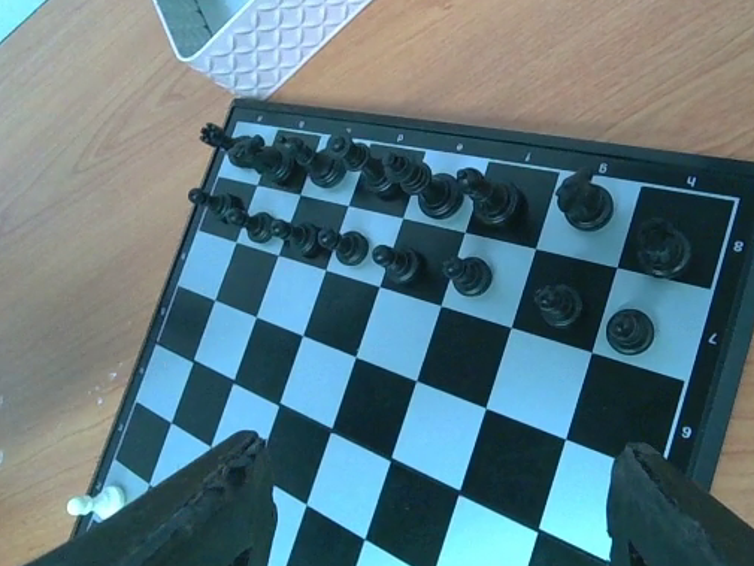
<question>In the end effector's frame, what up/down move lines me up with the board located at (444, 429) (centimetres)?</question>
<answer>8.7 centimetres down.</answer>
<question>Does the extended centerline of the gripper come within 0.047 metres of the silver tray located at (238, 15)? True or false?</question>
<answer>False.</answer>
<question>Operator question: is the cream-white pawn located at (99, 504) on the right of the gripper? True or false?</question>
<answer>False.</answer>
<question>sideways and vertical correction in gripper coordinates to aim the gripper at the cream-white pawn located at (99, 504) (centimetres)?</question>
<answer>17.2 centimetres left and 16.6 centimetres down.</answer>
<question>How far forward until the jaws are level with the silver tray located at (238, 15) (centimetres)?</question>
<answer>24.4 centimetres.</answer>
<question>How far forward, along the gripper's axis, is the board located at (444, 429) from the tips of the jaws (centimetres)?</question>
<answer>9.9 centimetres.</answer>
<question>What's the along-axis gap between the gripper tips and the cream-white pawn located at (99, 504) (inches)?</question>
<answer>5.0 inches.</answer>
